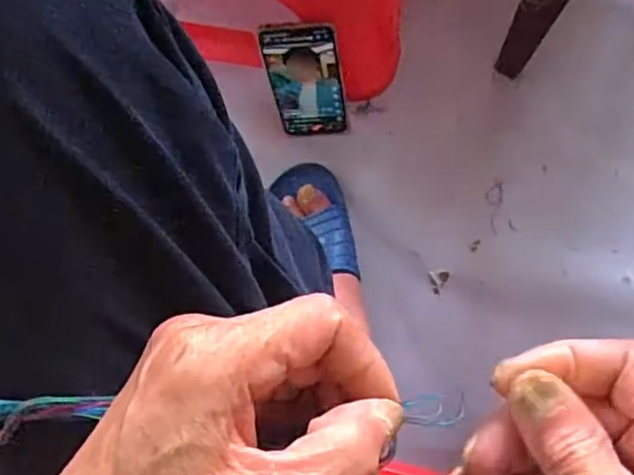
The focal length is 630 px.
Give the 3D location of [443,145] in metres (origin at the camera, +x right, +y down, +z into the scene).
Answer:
(0.142, -0.103, 0.708)

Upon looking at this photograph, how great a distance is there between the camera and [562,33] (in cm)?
67.7

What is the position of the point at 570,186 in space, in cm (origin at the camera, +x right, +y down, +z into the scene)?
(27.4, -5.6, 68.6)

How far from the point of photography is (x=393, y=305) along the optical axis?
692 millimetres

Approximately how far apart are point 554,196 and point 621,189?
6.8cm

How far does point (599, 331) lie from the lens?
66.3 cm

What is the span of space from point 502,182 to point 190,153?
1.678 feet

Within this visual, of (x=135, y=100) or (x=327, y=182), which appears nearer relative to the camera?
(x=135, y=100)

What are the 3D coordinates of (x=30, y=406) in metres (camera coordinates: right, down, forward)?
(-0.105, 0.062, 0.233)

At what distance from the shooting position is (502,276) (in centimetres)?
69.3

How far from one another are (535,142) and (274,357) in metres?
0.57

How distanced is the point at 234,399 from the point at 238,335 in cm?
2.0

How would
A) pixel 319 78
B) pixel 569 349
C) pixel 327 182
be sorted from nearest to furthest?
pixel 569 349
pixel 319 78
pixel 327 182

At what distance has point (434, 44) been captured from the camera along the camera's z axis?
70.1 centimetres

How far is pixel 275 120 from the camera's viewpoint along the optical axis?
72.8 centimetres

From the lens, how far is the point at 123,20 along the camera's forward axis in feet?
0.79

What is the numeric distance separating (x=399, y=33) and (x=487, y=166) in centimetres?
17.7

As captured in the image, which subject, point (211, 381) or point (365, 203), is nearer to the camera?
point (211, 381)

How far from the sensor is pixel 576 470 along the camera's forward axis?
0.696ft

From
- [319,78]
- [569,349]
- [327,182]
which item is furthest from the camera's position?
[327,182]

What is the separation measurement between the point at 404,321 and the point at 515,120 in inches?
9.97

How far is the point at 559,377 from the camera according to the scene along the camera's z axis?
23.2 centimetres

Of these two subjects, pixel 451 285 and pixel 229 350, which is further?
pixel 451 285
